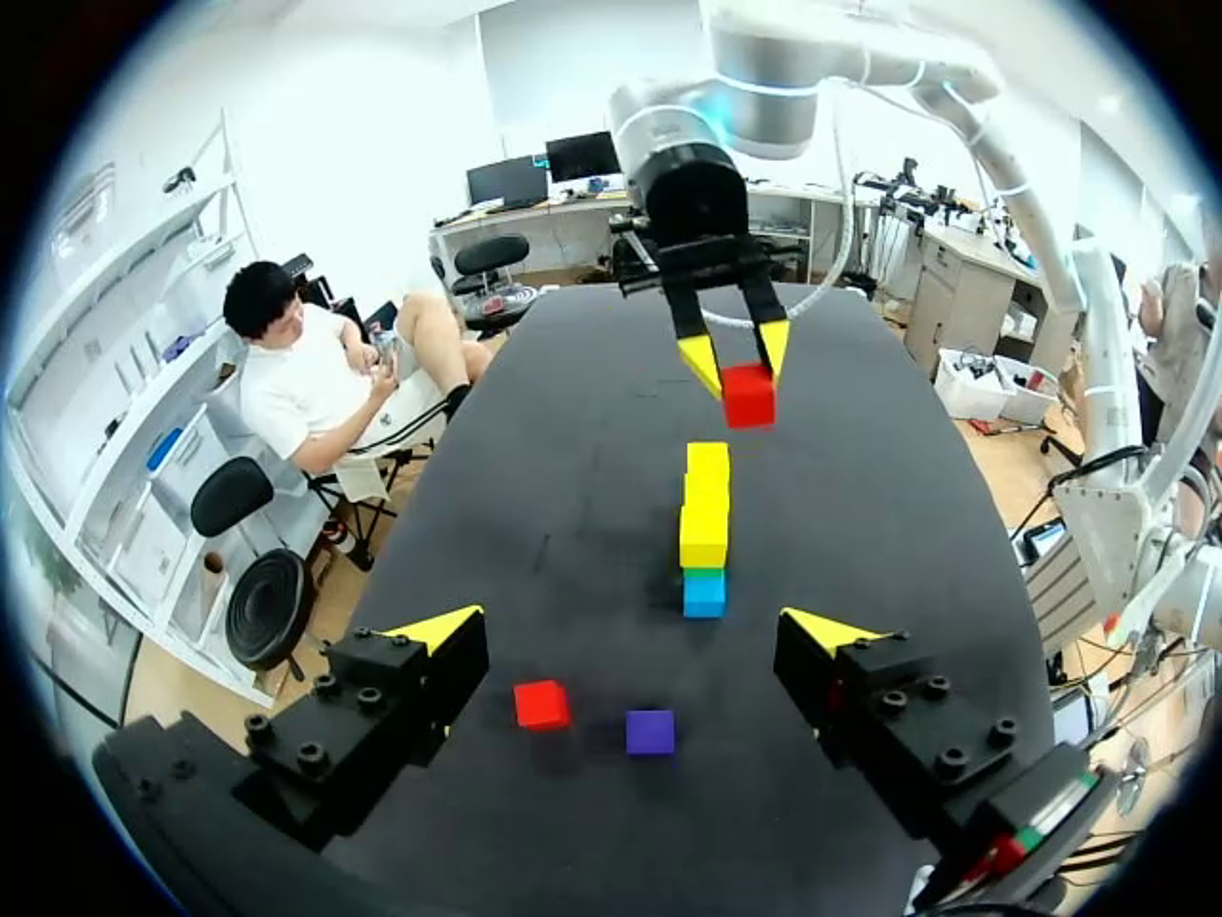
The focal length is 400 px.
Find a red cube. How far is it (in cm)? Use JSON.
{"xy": [541, 702], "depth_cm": 23.5}
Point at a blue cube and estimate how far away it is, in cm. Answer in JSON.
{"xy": [701, 583], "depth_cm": 28.4}
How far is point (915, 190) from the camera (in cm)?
127.6
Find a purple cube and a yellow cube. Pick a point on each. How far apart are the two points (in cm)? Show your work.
Purple cube: pixel (652, 726), depth ≈ 21.8 cm
Yellow cube: pixel (701, 524), depth ≈ 25.4 cm
Offset in the image plane ≈ 13.3 cm
Depth offset = 25.4 - 21.8 = 3.6 cm
Straight-line distance = √(offset in the image plane² + depth offset²) = √(13.3² + 3.6²) = 13.8 cm
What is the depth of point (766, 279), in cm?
24.5
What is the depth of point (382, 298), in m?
1.912
